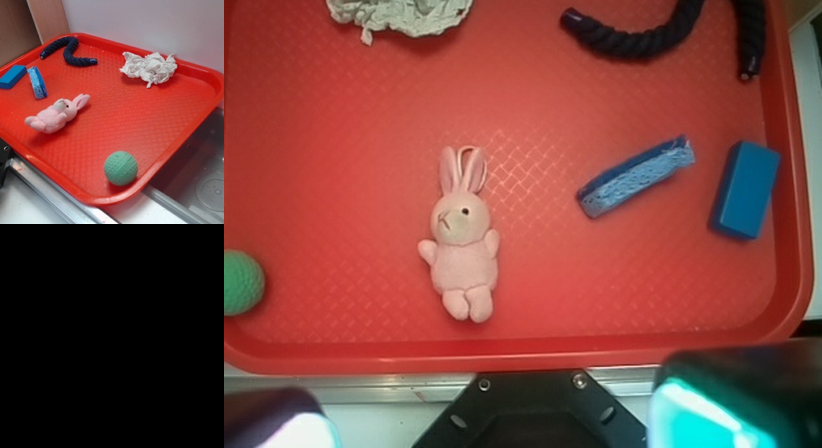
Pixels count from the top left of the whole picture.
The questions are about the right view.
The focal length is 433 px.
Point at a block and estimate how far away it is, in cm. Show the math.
Location: (745, 188)
Edge pixels: (732, 237), (759, 145)
Apparent size = √((759 - 732)² + (237 - 145)²) = 96 px
True size ≈ 6.4 cm
Distance = focal length · true size / apparent size = 433 · 6.4 / 96 = 28.9 cm
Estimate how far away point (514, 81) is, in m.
0.287
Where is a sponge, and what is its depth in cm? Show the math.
Location: (635, 178)
Edge pixels: (583, 206), (690, 144)
Apparent size = √((690 - 583)² + (206 - 144)²) = 124 px
True size ≈ 7.4 cm
Distance = focal length · true size / apparent size = 433 · 7.4 / 124 = 25.8 cm
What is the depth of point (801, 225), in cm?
27.2
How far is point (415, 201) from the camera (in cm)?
28.2
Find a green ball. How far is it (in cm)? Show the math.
Location: (228, 281)
Edge pixels: (228, 250), (228, 316)
Apparent size = 316 - 250 = 66 px
True size ≈ 4.1 cm
Distance = focal length · true size / apparent size = 433 · 4.1 / 66 = 26.9 cm
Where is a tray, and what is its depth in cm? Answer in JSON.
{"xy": [234, 139], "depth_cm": 28.2}
